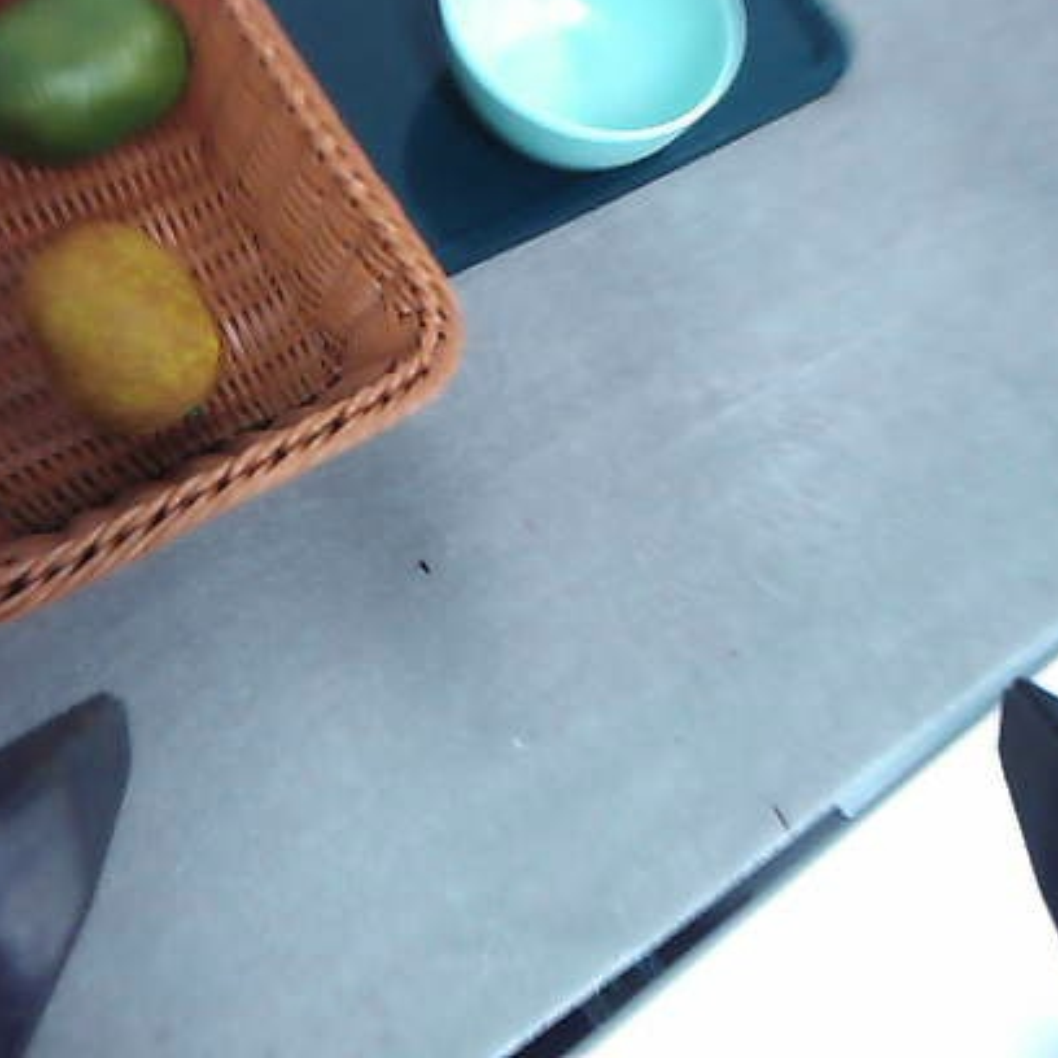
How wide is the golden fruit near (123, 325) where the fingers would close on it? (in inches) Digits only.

2

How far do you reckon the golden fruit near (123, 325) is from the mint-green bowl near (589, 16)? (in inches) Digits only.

10

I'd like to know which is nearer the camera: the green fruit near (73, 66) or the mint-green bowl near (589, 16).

green fruit

